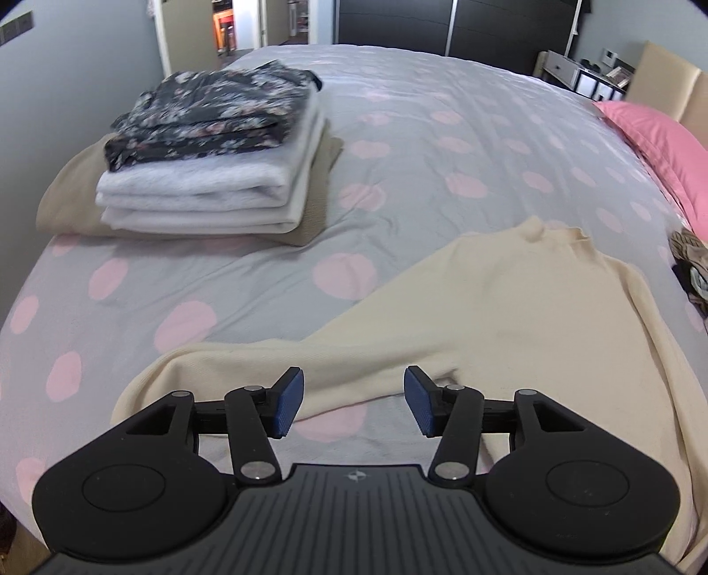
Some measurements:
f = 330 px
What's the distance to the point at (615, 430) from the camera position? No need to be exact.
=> 26 cm
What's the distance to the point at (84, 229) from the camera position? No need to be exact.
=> 37 cm
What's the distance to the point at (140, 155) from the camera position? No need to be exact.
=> 28 cm
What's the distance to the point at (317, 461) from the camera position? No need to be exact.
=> 26 cm
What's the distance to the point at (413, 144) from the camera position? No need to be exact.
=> 57 cm
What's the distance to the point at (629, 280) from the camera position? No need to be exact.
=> 40 cm
